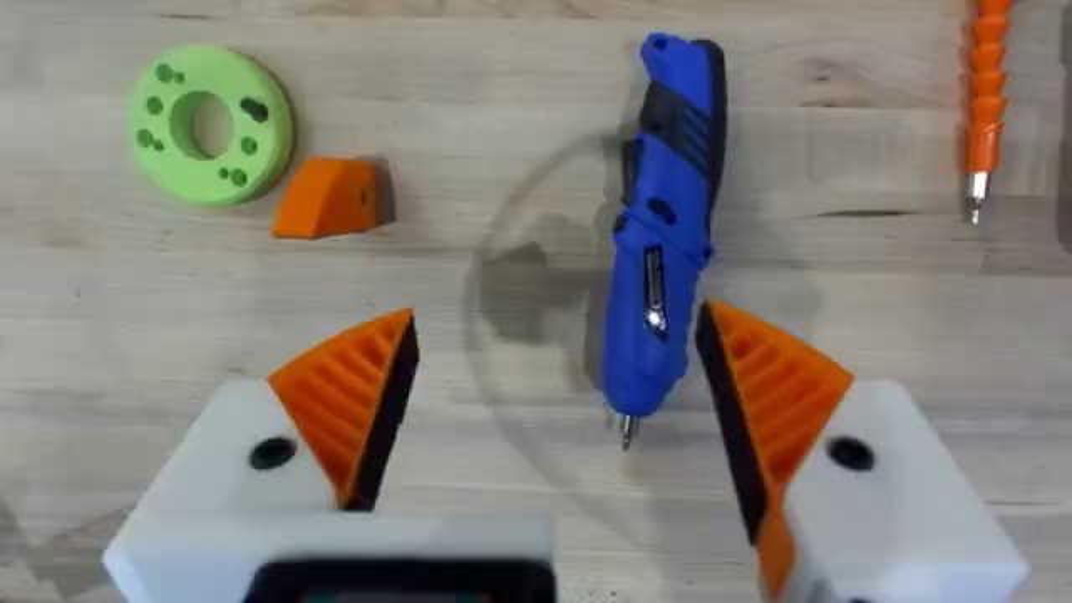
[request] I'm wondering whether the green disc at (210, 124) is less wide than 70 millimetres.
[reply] Nope
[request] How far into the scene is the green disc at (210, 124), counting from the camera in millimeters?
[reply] 363
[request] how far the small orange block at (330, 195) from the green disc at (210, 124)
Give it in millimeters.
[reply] 127
